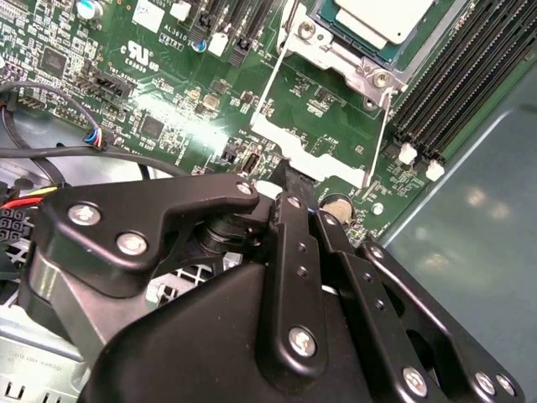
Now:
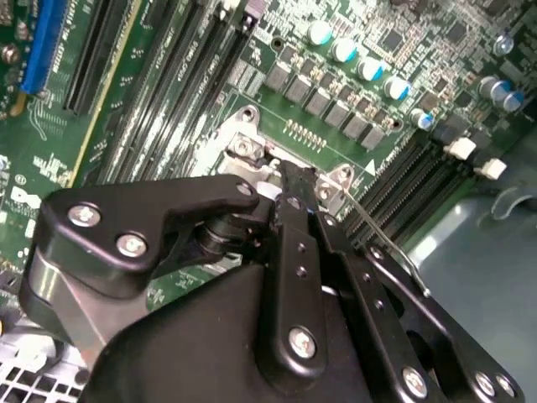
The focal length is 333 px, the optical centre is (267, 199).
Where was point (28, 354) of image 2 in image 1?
hidden
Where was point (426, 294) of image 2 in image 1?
on the gripper
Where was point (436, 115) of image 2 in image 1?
out of view
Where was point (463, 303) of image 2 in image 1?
out of view
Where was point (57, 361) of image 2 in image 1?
hidden
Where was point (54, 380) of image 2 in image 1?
hidden
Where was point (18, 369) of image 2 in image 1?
hidden
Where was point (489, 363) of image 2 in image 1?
on the gripper
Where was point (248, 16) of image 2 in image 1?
out of view
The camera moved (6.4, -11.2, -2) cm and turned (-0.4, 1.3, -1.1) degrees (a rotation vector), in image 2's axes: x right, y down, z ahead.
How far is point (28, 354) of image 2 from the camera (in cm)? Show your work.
Match in image 1: hidden, so can't triangulate
Depth by eye ≈ 24.6 cm
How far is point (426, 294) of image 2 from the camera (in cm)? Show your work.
Match in image 1: it moves with the camera, so can't triangulate
Depth by eye ≈ 10.9 cm
